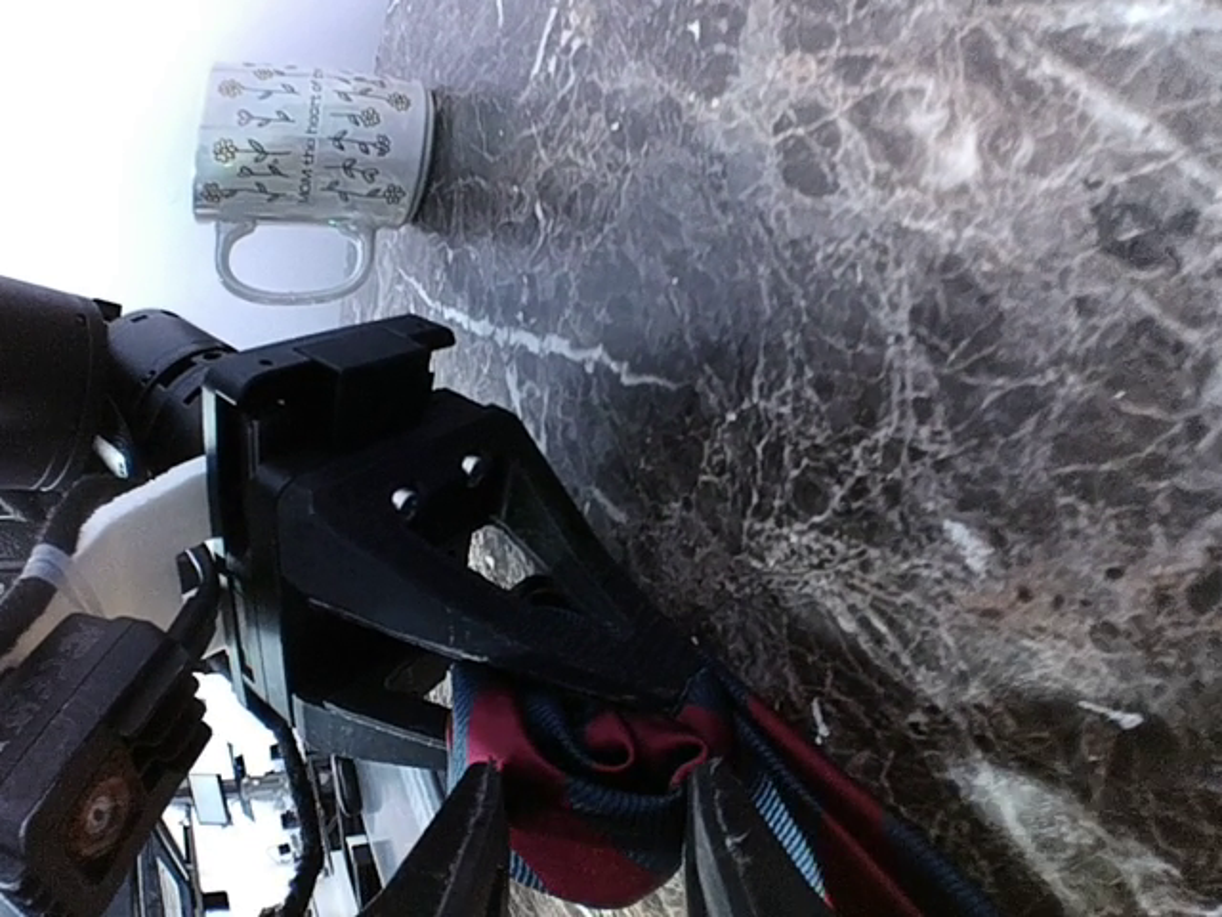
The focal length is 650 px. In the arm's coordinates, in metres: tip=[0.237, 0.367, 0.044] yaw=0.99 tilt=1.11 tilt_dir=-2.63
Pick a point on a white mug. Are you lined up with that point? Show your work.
White mug: at (316, 140)
Where the gripper would land if lowered straight down: (595, 791)
Gap right in the picture ~ -0.216 m
Gap up in the picture ~ 0.199 m
Picture right, in the arm's axes = (cos(yaw), sin(yaw)) = (cos(0.99), sin(0.99)) = (0.549, 0.836)
Picture up, in the arm's axes = (-sin(yaw), cos(yaw)) = (-0.836, 0.549)
Move = gap right * picture right + gap up * picture up = -0.216 * (0.549, 0.836) + 0.199 * (-0.836, 0.549) = (-0.285, -0.071) m
New position = tip + move = (0.237, 0.367) + (-0.285, -0.071) = (-0.048, 0.296) m
Distance to move = sqrt((-0.285)**2 + (-0.071)**2) = 0.294 m
Lined up (within 0.02 m)? 0.294 >= 0.02, so no
